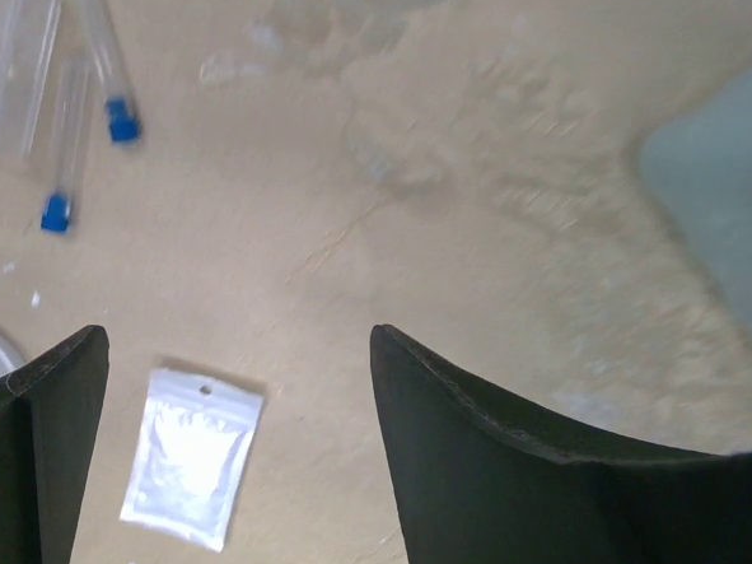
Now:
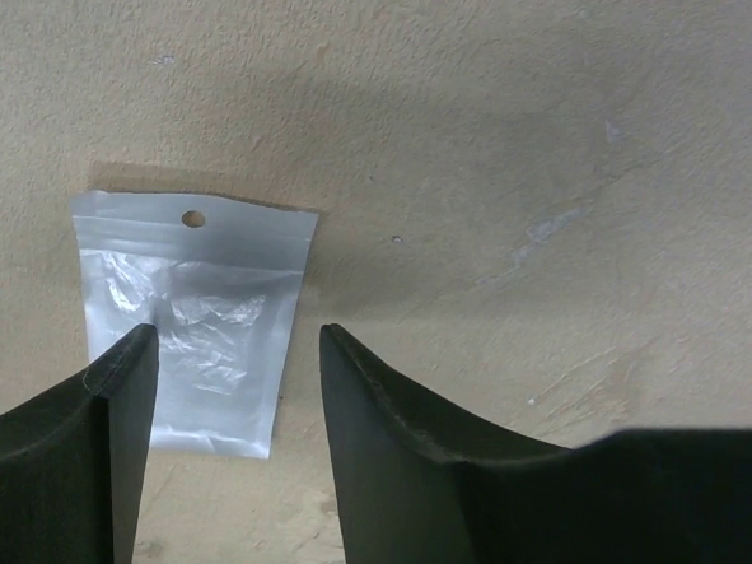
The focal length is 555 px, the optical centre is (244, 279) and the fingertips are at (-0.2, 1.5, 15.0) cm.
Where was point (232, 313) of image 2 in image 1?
[216, 445]
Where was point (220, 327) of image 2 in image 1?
[207, 454]
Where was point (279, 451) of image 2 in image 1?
[229, 550]
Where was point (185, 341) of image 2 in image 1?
[187, 459]
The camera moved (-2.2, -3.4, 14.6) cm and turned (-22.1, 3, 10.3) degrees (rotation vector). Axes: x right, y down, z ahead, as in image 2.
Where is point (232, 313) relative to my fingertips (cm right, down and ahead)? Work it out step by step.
In image 1: (216, 445)
Lens distortion: small
Without the rotation = (216, 445) rotated by (22.1, -3, -10.3) degrees = (198, 232)
Disparity in y = 232 − 313 = -81 px
Pixels from centre = 232 − 279 = -47 px
Depth = (focal length × move down − pixels from centre × move ahead) / disparity = (555 × (-3.4) − (-47) × 14.6) / (-81) = (-1887 − (-686.2)) / (-81) = -1200.8 / (-81) = 14.8 cm
Right of the camera = (x − centre x) × depth / focal length = (232 − 244) × 14.8 / 555 = -0.3 cm
Down from the camera = (y − centre y) × depth / focal length = (313 − 279) × 14.8 / 555 = 0.9 cm
Offset = (right, down, depth) − fingertips = (-0.3, 0.9, 14.8) − (-0.2, 1.5, 15.0) = (-0.1, -0.6, -0.2) cm
Between the fingers? yes
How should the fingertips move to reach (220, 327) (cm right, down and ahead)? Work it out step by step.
In image 1: (207, 454)
Lens distortion: small
Without the rotation = (207, 454) rotated by (22.1, -3, -10.3) degrees = (192, 242)
Disparity in y = 242 − 327 = -85 px
Pixels from centre = 242 − 279 = -37 px
Depth = (focal length × move down − pixels from centre × move ahead) / disparity = (555 × (-3.4) − (-37) × 14.6) / (-85) = (-1887 − (-540.2)) / (-85) = -1346.8 / (-85) = 15.8 cm
Right of the camera = (x − centre x) × depth / focal length = (220 − 244) × 15.8 / 555 = -0.7 cm
Down from the camera = (y − centre y) × depth / focal length = (327 − 279) × 15.8 / 555 = 1.4 cm
Offset = (right, down, depth) − fingertips = (-0.7, 1.4, 15.8) − (-0.2, 1.5, 15.0) = (-0.5, -0.1, 0.8) cm
Between the fingers? maybe
